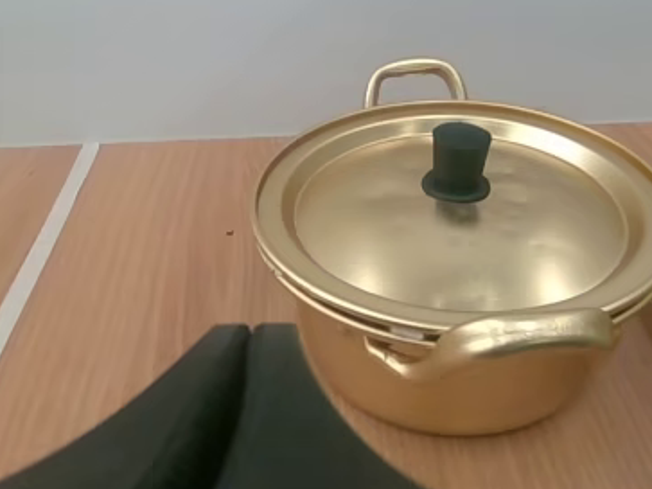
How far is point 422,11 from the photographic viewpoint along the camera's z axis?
1.439 ft

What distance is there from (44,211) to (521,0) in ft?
1.06

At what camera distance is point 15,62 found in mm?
455

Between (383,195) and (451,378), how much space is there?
8.1cm

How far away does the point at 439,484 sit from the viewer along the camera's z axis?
0.26 metres

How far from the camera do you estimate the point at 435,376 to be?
22.5 cm

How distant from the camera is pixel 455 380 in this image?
0.789 feet

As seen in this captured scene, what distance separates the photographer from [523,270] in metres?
0.24

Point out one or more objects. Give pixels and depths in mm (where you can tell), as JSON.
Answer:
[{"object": "small black knob", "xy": [460, 160], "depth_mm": 265}, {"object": "lidded round gold metal pot", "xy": [469, 378]}]

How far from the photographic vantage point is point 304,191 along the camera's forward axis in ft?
0.99

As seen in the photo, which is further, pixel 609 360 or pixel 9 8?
pixel 9 8

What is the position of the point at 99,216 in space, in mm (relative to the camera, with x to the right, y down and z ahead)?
(-134, -17, 417)

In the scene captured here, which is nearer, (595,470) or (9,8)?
(595,470)

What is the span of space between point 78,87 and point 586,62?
343 mm

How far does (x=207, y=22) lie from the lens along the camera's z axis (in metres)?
0.44

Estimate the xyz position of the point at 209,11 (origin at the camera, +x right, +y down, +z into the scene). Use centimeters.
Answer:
(-7.4, -14.8, 43.7)

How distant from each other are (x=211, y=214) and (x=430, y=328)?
8.79 inches
